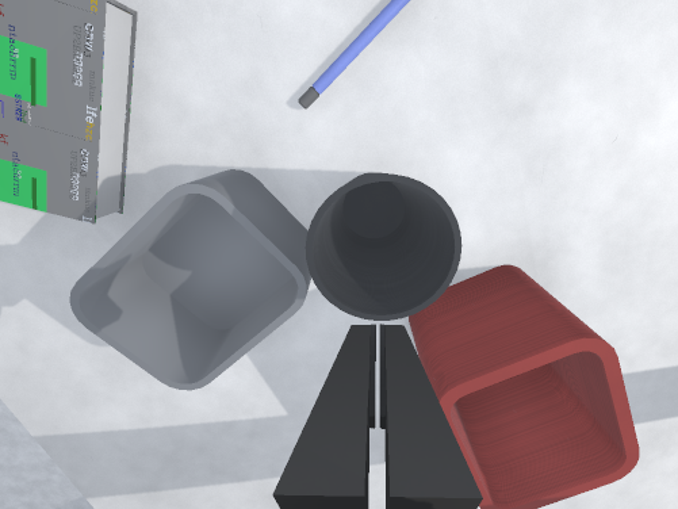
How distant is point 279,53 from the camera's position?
0.191 meters

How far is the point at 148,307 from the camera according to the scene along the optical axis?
22.8 cm

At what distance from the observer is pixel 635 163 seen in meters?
0.200

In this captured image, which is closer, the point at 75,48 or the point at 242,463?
the point at 75,48

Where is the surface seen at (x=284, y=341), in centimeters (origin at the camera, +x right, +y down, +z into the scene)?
(-3.8, 6.6, 26.3)

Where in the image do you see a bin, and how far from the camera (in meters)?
(198, 279), 0.244 meters

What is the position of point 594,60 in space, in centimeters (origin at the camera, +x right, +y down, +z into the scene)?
(15.6, -11.8, 18.0)

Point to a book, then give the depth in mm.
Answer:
(33,87), 183 mm

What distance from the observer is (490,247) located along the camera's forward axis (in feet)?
0.743

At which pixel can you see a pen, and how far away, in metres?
[378, 23], 0.176 metres

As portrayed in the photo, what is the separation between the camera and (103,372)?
0.280 m

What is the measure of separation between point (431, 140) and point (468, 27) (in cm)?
6.5

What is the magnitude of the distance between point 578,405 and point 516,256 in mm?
107

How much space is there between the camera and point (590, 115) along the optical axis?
0.627ft

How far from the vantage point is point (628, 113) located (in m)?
0.189

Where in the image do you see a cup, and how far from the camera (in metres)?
(383,247), 0.211 metres

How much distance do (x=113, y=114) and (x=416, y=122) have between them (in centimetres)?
17.5

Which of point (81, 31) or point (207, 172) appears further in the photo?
point (207, 172)

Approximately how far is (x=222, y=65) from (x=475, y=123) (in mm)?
156

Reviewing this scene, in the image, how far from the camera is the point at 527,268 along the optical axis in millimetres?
231
